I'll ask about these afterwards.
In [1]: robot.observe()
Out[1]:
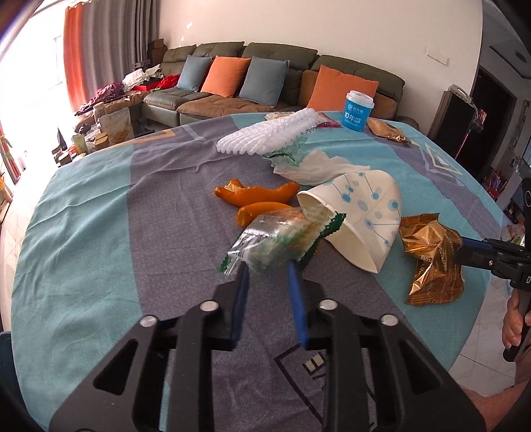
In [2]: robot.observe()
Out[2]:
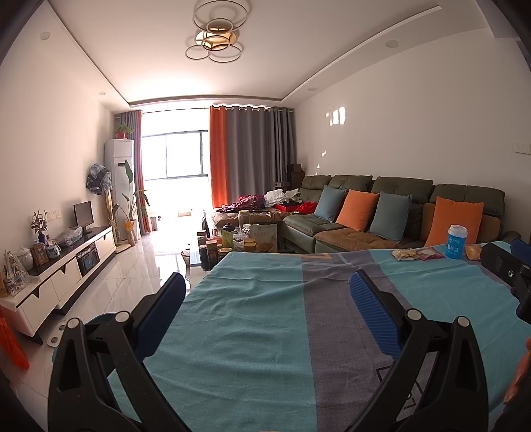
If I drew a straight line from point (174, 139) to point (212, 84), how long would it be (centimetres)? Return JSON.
{"answer_cm": 150.5}
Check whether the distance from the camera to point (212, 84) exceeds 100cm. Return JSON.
{"answer": true}
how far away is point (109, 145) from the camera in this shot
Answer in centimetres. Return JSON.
{"answer_cm": 247.5}
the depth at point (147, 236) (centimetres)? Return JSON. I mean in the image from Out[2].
{"answer_cm": 314.8}
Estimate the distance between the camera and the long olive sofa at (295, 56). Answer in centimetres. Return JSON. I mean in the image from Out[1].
{"answer_cm": 124.2}
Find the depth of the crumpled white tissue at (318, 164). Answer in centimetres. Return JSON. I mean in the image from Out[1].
{"answer_cm": 19.1}
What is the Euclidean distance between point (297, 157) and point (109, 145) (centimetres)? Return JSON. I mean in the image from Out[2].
{"answer_cm": 355.5}
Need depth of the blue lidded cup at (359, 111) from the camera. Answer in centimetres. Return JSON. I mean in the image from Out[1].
{"answer_cm": 33.3}
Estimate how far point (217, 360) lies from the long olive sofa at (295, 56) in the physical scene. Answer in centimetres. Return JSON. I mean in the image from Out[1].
{"answer_cm": 176.7}
